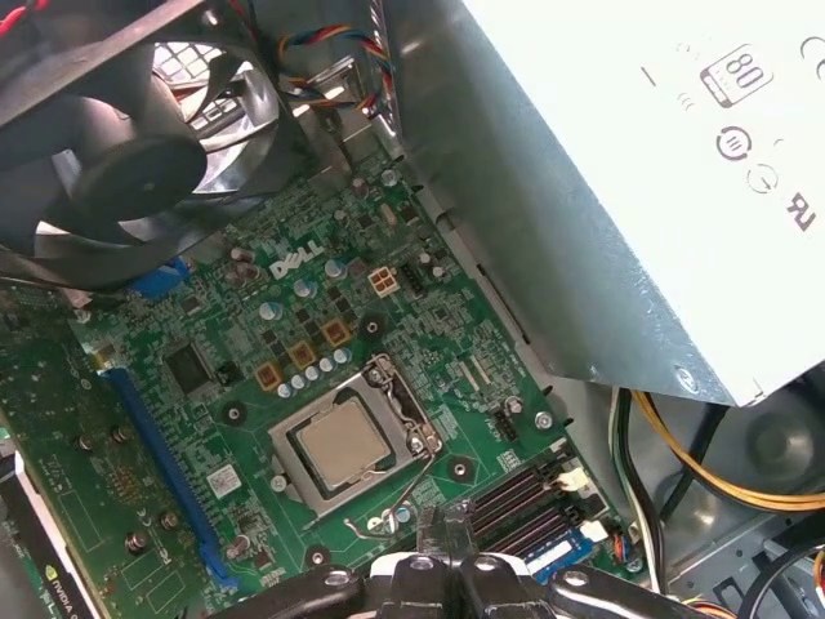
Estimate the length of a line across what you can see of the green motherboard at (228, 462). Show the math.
True size ≈ 18.3 cm
Edges: (62, 525), (517, 355)
Size in pixels = sqrt((517 - 62)^2 + (525 - 355)^2) = 486 px
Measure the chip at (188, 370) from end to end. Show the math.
True size ≈ 2.1 cm
Edges: (176, 349), (199, 387)
Size in pixels = sqrt((199 - 176)^2 + (387 - 349)^2) = 44 px
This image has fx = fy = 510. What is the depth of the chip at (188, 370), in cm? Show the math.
Distance = focal length * true size / size in pixels = 510 * 2.1 / 44 = 24.3 cm
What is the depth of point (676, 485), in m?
0.236
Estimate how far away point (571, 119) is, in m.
0.095
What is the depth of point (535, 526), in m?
0.220
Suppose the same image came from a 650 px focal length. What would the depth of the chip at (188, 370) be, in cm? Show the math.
Distance = focal length * true size / size in pixels = 650 * 2.1 / 44 = 31.0 cm
